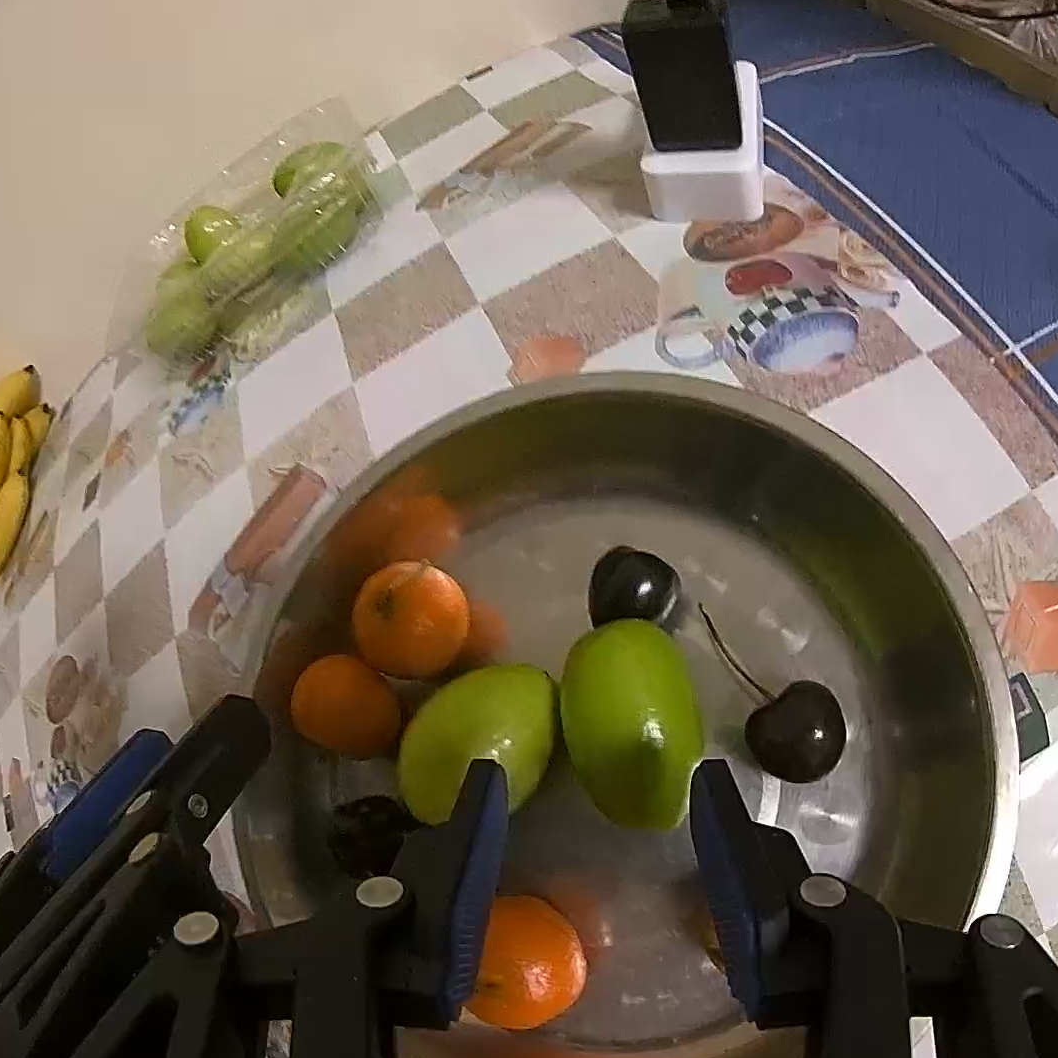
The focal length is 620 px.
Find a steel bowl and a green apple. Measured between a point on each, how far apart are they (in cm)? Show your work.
Steel bowl: at (946, 574), depth: about 13.6 cm
Green apple: at (633, 724), depth: about 14.7 cm
Gap across the image: about 8.7 cm
Depth gap = 14.7 - 13.6 = 1.1 cm
Distance = sqrt(gap across the image^2 + depth gap^2) = sqrt(8.7^2 + 1.1^2) = 8.8 cm
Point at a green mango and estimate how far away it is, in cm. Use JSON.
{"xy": [481, 741], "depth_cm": 15.9}
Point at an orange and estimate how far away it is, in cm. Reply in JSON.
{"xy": [346, 706], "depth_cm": 17.9}
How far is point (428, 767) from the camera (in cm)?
16.0
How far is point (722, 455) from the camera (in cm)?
17.4
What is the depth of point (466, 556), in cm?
20.9
